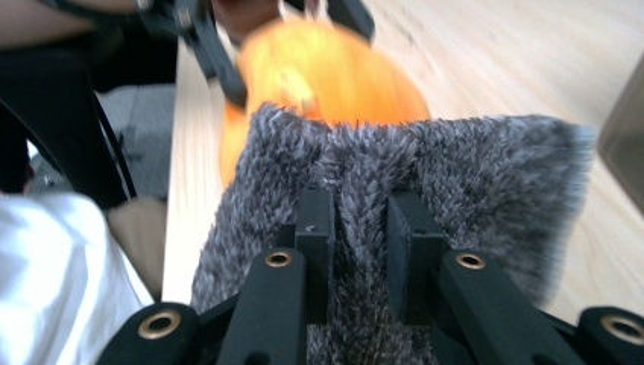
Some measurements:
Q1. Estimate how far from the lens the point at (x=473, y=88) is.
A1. 30.2 centimeters

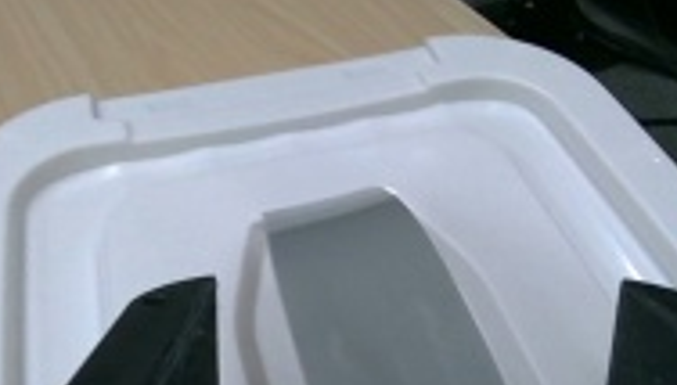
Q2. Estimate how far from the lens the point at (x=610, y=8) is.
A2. 166.3 centimeters

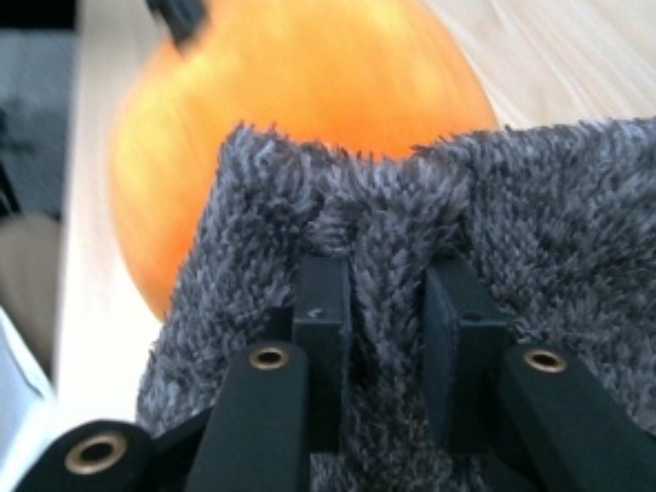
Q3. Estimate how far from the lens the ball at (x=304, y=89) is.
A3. 13.0 centimeters

